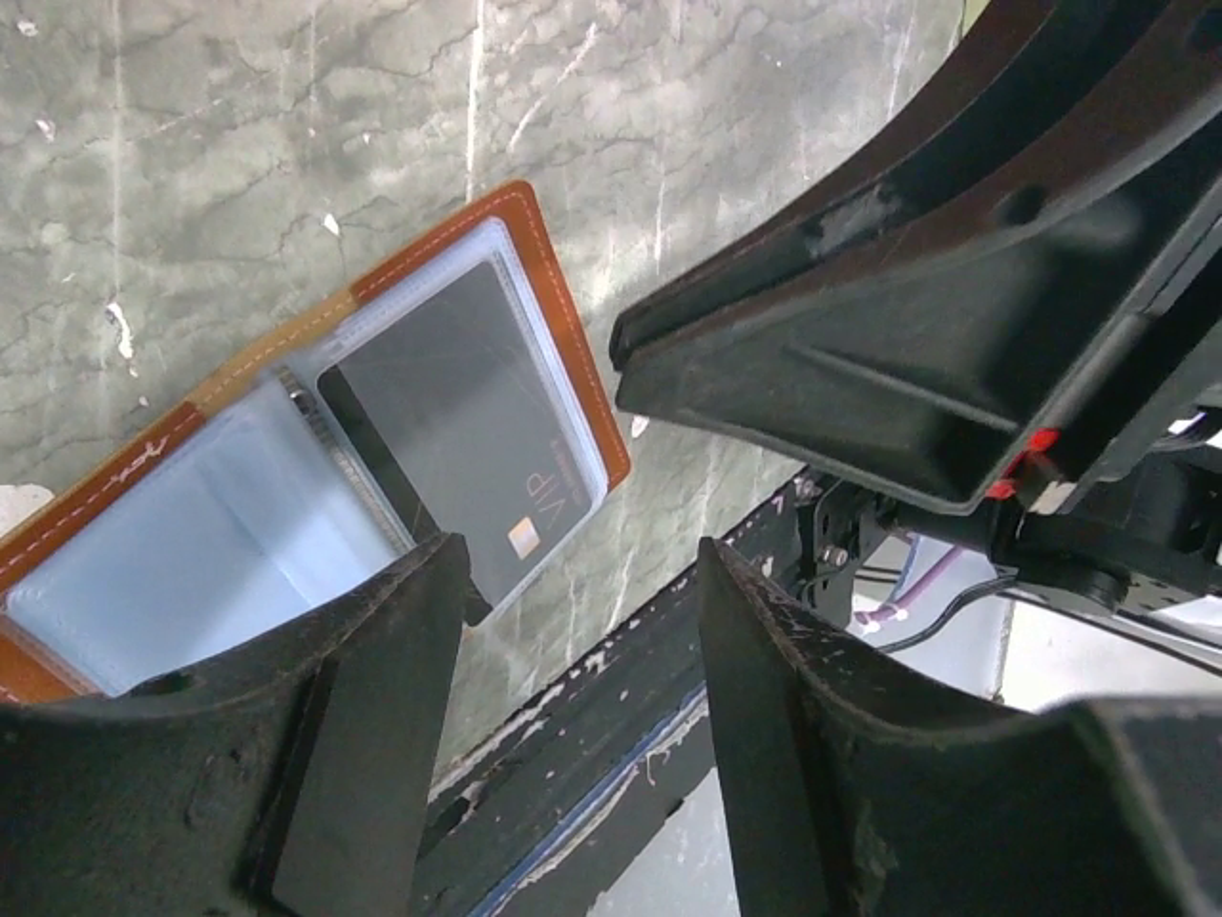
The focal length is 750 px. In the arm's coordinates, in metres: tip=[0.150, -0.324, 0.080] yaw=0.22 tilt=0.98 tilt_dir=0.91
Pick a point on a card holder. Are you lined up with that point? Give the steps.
Card holder: at (252, 505)
Spot straight below the gripper: (436, 489)
Offset right in the image ~ -0.045 m
Offset up in the image ~ 0.009 m, after correcting for the viewing angle (in raw pixels, the point is below the landing spot)
Image right, in the arm's axes = (cos(yaw), sin(yaw)) = (cos(0.22), sin(0.22)) = (0.976, 0.218)
Image up, in the arm's axes = (-sin(yaw), cos(yaw)) = (-0.218, 0.976)
Move = offset right * image right + offset up * image up = -0.045 * (0.976, 0.218) + 0.009 * (-0.218, 0.976) = (-0.046, -0.001) m
Target = tip + move = (0.150, -0.324) + (-0.046, -0.001) = (0.104, -0.325) m
Distance to move = sqrt((-0.046)**2 + (-0.001)**2) = 0.046 m
Lined up (within 0.02 m)? 0.046 >= 0.02, so no
